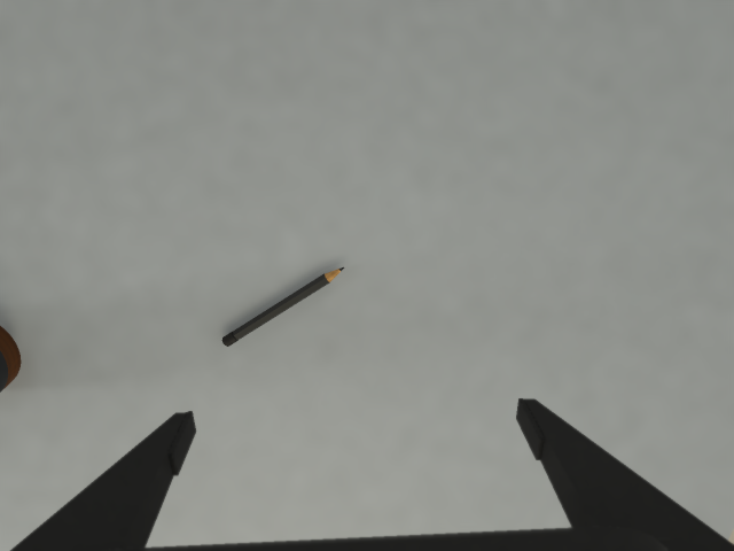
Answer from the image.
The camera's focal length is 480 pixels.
Between the spot at column 164, row 119 and the pencil at column 280, row 308, the one closer to the camera is the spot at column 164, row 119.
From the viewpoint of this photo, the spot at column 716, row 243 is 35 centimeters away.
From where the picture was taken, the spot at column 189, row 243 is about 33 centimeters away.
Looking through the camera, the spot at column 427, row 212 is about 33 centimeters away.
